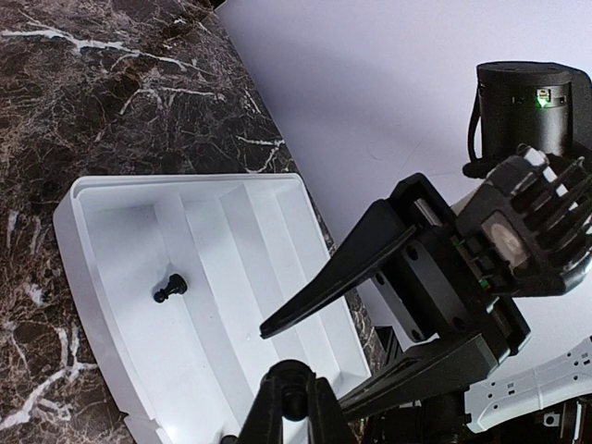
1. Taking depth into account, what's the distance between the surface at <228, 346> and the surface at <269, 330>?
It's about 91 millimetres.
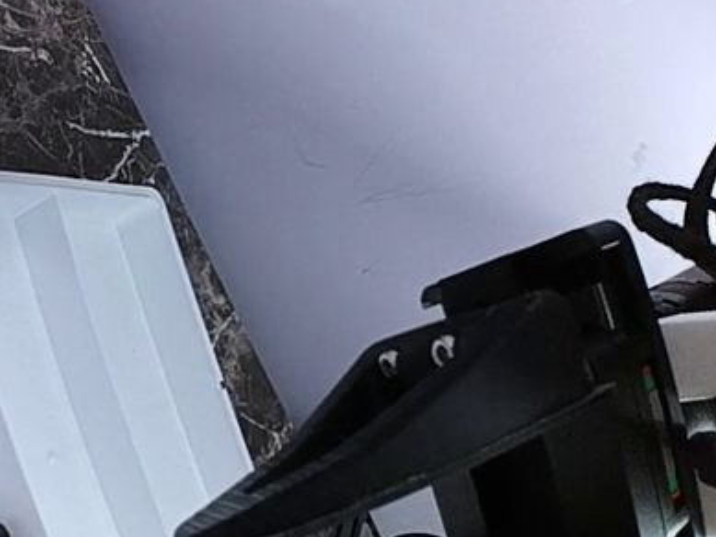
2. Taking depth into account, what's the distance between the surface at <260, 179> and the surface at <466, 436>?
It's about 507 millimetres.
